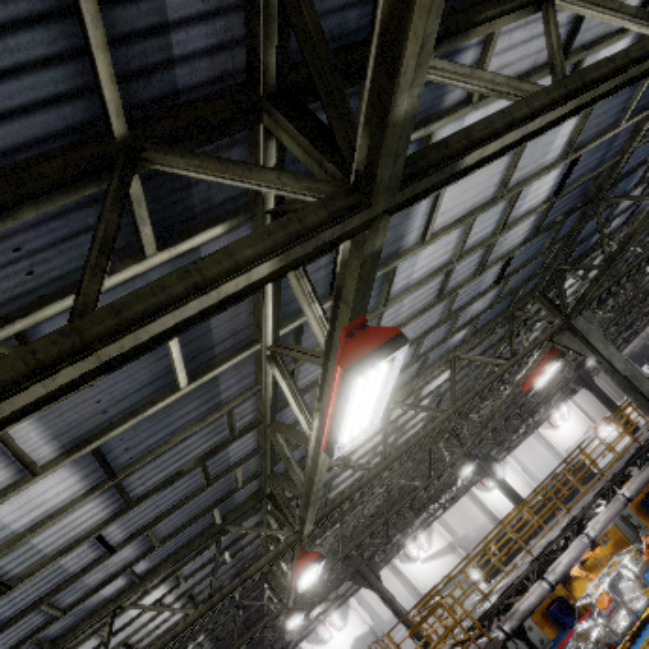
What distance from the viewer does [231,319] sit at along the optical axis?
5.92 metres

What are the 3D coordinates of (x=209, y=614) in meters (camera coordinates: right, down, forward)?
(-1.77, 4.53, 9.11)

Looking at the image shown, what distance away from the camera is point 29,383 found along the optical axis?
2822 mm

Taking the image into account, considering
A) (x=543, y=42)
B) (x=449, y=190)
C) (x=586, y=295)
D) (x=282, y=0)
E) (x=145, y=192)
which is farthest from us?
(x=586, y=295)

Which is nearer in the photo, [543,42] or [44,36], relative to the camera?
[44,36]

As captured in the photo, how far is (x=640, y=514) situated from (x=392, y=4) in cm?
3094

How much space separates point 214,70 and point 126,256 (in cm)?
135

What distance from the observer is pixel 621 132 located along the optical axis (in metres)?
9.70

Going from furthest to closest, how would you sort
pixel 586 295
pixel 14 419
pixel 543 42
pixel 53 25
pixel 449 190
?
pixel 586 295
pixel 449 190
pixel 543 42
pixel 53 25
pixel 14 419

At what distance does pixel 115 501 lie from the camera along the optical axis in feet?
23.0

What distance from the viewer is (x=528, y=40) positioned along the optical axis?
5907 millimetres

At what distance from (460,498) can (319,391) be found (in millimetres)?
39262

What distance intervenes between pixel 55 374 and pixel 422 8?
7.28ft

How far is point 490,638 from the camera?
37.3ft

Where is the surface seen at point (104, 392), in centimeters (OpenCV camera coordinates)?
(-180, 63, 541)

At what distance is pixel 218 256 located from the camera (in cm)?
333

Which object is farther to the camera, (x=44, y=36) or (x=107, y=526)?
(x=107, y=526)

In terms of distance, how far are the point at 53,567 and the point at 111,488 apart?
139 centimetres

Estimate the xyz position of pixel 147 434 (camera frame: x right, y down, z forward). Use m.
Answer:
(-1.75, 1.17, 6.40)

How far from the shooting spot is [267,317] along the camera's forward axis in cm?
596

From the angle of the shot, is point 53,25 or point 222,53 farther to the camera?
point 222,53

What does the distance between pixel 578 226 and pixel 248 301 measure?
8.37 m

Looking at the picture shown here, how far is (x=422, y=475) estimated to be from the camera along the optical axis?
81.2 feet
